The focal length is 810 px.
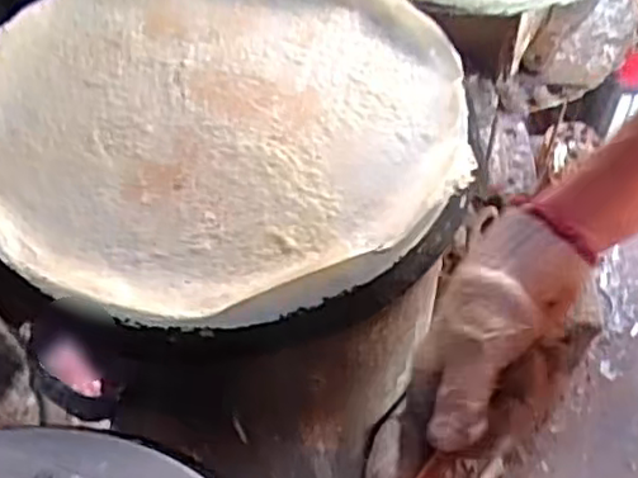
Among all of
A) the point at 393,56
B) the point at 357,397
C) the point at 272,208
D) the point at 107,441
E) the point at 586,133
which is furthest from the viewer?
the point at 586,133

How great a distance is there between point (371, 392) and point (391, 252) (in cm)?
24.4

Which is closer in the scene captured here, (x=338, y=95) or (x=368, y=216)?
(x=368, y=216)

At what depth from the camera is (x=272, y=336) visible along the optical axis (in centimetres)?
54.1

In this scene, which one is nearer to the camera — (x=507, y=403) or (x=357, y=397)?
(x=507, y=403)

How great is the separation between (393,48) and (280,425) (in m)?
0.334

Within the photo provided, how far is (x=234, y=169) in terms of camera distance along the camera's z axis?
0.577 m

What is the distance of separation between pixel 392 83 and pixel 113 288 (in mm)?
262

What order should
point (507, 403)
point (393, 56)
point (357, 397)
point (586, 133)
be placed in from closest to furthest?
point (507, 403) → point (393, 56) → point (357, 397) → point (586, 133)

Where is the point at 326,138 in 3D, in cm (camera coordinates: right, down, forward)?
(0.6, -7.4, 59.4)

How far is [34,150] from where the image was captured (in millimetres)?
583

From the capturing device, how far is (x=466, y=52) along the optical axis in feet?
2.975

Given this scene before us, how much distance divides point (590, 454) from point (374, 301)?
34.09 inches

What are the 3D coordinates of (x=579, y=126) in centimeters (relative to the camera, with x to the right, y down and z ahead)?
(41.5, -18.0, 125.7)

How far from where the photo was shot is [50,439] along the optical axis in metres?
0.506

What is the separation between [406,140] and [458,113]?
0.151 ft

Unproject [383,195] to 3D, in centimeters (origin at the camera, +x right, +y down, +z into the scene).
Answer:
(4.5, -3.0, 56.3)

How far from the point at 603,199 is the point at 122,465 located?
31.6 centimetres

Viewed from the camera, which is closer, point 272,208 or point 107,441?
point 107,441

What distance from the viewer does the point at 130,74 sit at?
2.095ft

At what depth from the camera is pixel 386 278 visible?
541mm

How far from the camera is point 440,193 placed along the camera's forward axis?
0.543 meters

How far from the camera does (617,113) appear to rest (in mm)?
1404
